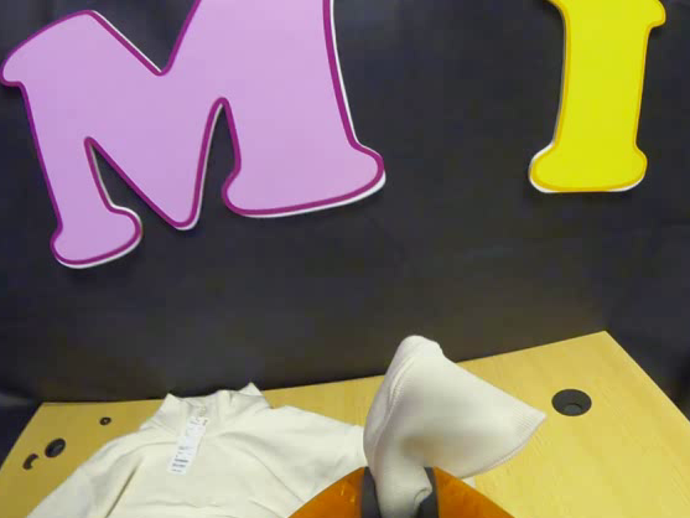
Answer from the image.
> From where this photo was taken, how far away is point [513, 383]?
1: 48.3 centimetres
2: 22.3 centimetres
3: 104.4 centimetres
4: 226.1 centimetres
1
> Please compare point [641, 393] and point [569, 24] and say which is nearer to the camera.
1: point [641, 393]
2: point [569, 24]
2
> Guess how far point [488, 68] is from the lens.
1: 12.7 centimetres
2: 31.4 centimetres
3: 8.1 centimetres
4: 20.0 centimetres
2
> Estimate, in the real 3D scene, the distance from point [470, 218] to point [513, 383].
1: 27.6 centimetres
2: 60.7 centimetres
1
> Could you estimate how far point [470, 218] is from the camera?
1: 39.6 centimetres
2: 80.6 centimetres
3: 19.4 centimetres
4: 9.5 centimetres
1
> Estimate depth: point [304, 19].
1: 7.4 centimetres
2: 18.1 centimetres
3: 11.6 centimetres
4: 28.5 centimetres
4
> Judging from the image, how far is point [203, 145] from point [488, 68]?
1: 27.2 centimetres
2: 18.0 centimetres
1
